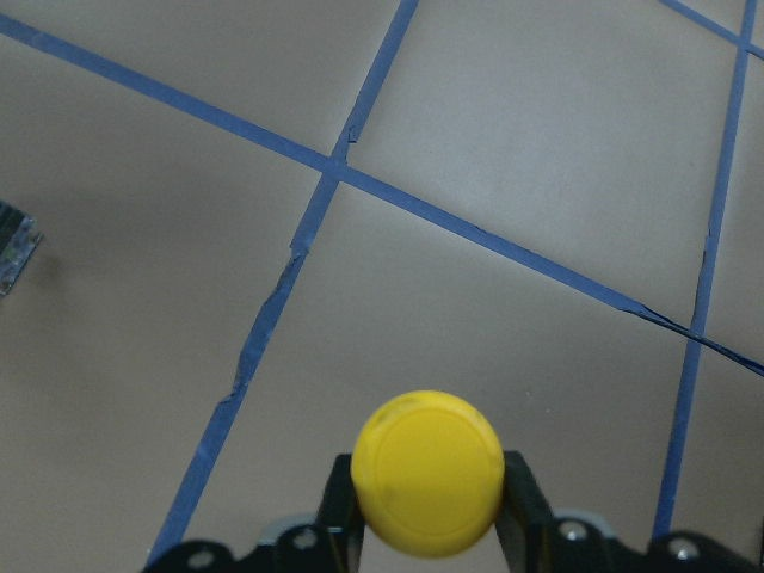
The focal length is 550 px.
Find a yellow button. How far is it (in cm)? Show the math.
Location: (427, 456)
Endpoints: (351, 473), (503, 473)
Span in pixels = 503 - 351 = 152 px
Real span ~ 3.9 cm
Distance from the camera = focal length * real span / span in pixels = 550 * 3.9 / 152 = 14.1 cm
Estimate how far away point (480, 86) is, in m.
0.341
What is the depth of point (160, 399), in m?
0.254
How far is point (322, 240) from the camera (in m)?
0.293
